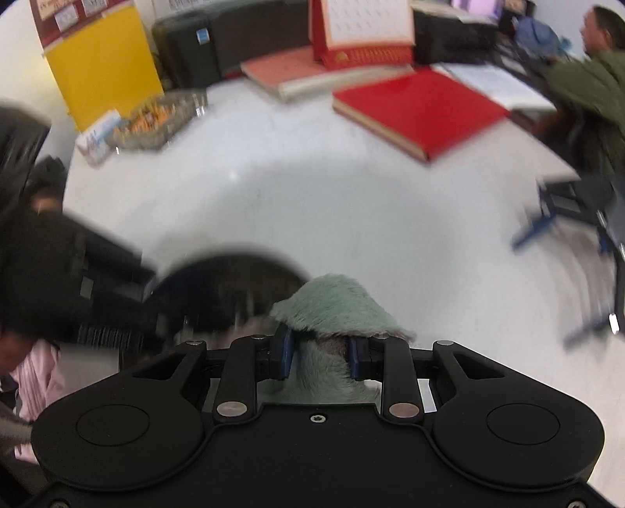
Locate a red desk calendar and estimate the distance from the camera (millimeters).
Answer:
[363,31], 363 millimeters

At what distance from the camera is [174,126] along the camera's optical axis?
0.36 meters

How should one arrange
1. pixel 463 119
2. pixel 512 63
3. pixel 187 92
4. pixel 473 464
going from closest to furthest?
pixel 473 464, pixel 463 119, pixel 187 92, pixel 512 63

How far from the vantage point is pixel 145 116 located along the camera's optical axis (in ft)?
1.26

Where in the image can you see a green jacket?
(586, 90)

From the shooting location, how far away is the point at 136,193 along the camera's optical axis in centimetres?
31.3

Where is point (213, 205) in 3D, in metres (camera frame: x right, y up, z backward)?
(-0.106, 0.051, -0.287)

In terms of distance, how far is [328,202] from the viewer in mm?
279

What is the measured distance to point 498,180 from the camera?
0.959 ft

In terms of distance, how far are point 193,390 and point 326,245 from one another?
194 millimetres

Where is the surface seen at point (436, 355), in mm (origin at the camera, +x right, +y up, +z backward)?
(36, -30, -79)

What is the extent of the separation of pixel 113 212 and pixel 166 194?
3.10 inches

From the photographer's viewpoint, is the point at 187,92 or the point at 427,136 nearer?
the point at 427,136

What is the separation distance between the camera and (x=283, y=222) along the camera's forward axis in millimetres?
268

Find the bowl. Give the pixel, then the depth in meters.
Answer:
[222, 289], 0.164 meters

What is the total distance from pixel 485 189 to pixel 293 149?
22.8 centimetres

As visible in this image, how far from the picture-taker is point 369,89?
1.230ft

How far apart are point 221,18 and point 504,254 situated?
1.812 ft

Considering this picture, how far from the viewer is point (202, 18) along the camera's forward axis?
354 mm

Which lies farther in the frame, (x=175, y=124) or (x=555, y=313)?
(x=175, y=124)
